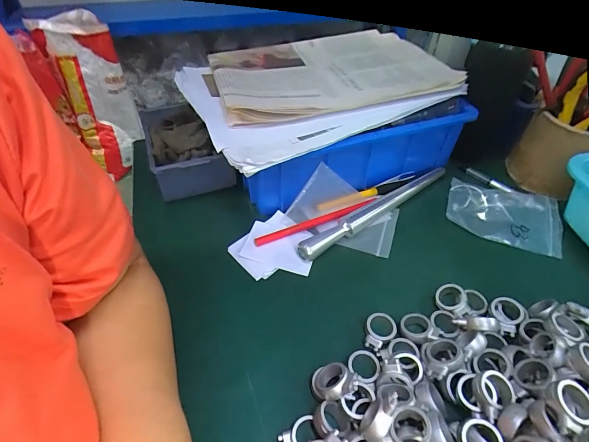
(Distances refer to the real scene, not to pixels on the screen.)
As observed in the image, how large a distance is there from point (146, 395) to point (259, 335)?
0.380 feet

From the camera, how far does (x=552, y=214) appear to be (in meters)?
0.39

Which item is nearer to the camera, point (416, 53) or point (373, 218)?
point (373, 218)

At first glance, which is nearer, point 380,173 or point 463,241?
point 463,241

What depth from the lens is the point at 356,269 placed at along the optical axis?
35.1cm

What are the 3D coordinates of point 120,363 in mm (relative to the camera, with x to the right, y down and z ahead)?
(-104, 86, 206)

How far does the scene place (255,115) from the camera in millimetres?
381

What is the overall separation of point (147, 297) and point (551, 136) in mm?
451

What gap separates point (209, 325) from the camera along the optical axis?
30.6cm

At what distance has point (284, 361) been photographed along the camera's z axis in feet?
0.92

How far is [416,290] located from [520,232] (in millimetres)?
145

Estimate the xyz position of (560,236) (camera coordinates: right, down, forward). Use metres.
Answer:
(0.291, 0.017, 0.374)

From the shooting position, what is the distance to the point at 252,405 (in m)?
0.25

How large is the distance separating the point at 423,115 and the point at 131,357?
1.201 feet

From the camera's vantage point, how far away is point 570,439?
0.20 metres

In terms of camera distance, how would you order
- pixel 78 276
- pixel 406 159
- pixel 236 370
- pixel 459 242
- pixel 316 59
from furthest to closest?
pixel 316 59, pixel 406 159, pixel 459 242, pixel 236 370, pixel 78 276

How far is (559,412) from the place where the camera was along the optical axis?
0.21m

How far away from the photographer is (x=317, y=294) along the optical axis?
32.8 cm

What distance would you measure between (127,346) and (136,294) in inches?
1.75

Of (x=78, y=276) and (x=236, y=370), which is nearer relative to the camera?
(x=78, y=276)

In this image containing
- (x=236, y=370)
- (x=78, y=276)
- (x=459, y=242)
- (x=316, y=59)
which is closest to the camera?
(x=78, y=276)

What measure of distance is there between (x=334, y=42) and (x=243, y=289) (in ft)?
1.33

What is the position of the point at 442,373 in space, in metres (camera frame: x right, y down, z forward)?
(0.110, 0.113, 0.254)
